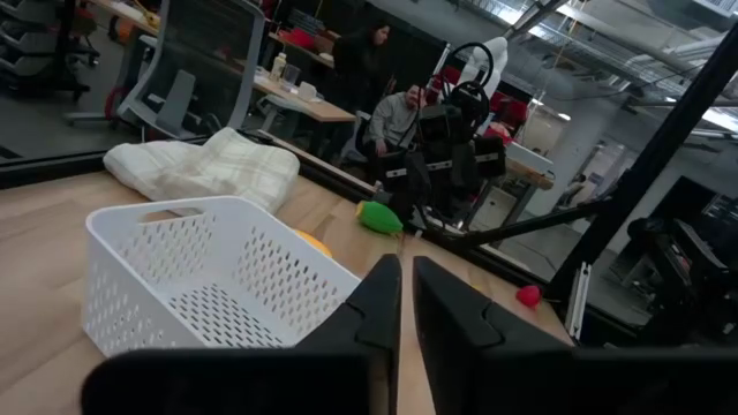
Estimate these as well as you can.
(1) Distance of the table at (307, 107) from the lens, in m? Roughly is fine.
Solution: Estimated at 2.10 meters.
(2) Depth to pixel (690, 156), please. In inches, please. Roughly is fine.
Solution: Depth: 152 inches.
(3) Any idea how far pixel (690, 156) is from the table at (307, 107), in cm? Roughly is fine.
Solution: I'd say 410 centimeters.
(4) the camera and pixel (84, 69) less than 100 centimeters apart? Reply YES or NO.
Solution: NO
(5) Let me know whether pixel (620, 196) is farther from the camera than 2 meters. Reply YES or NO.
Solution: NO
